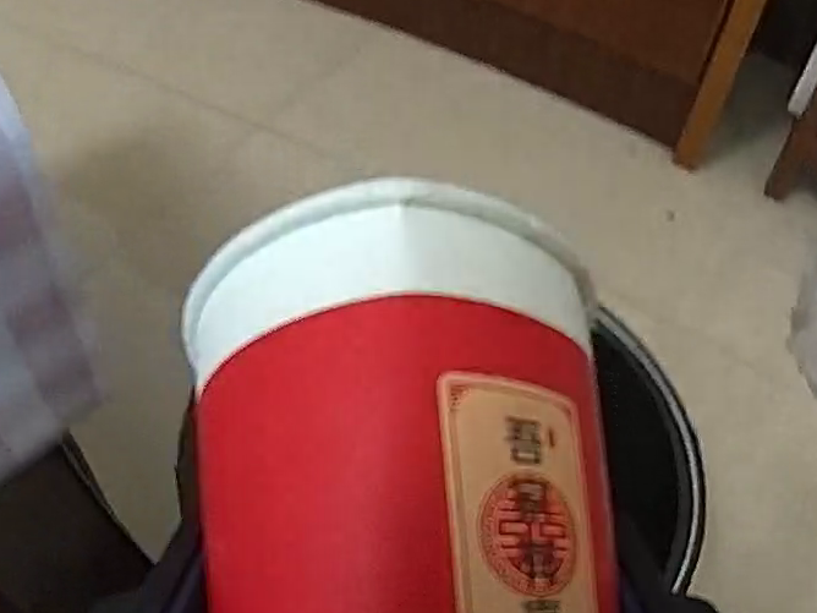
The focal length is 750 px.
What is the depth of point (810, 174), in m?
0.884
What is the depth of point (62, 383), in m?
0.171
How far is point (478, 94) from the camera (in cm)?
88.9
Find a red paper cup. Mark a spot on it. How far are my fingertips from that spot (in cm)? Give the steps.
Where the fingertips would meet: pixel (399, 532), depth ≈ 13.1 cm
Red paper cup: pixel (411, 584), depth ≈ 7.6 cm
Forward = object depth − fingertip depth = 7.6 − 13.1 = -5.5 cm
Right of the fingertips ≈ 0.1 cm
Down from the fingertips ≈ -0.9 cm
Total distance = √(forward² + right² + down²) = √((-5.5)² + 0.1² + (-0.9)²) = 5.6 cm
